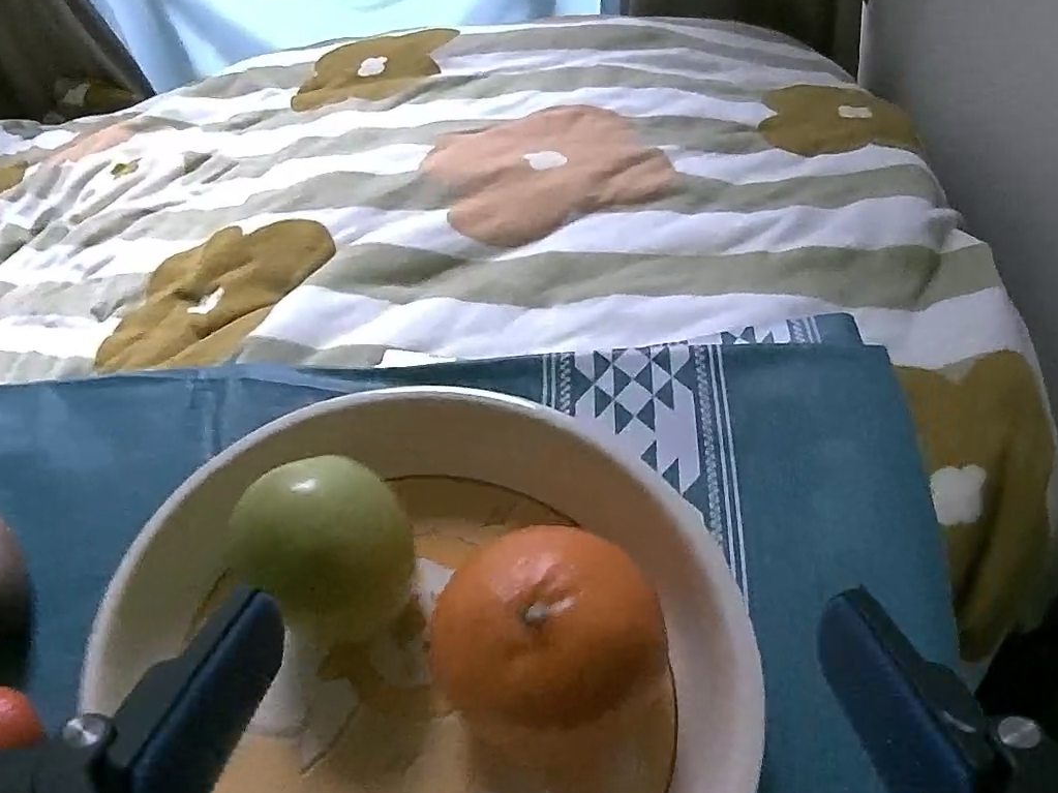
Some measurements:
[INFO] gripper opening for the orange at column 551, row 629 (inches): 2.2
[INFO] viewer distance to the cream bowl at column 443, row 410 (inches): 8.1
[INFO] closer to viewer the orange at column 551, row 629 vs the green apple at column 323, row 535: orange
